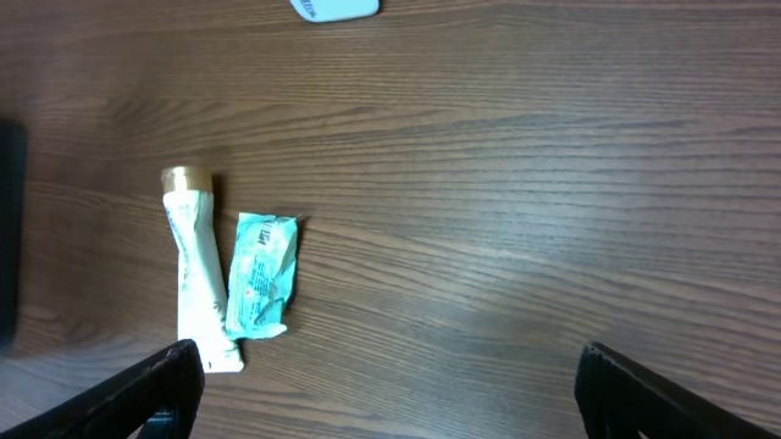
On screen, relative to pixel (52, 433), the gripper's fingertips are higher.
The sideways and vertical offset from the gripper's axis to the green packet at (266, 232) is 114 millimeters to the left and 94 millimeters down.
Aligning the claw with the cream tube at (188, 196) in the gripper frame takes 199 millimeters to the left and 72 millimeters down.
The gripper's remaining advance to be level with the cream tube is 291 millimeters.
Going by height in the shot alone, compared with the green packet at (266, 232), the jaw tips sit lower.
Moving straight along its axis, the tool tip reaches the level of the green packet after 257 millimeters.
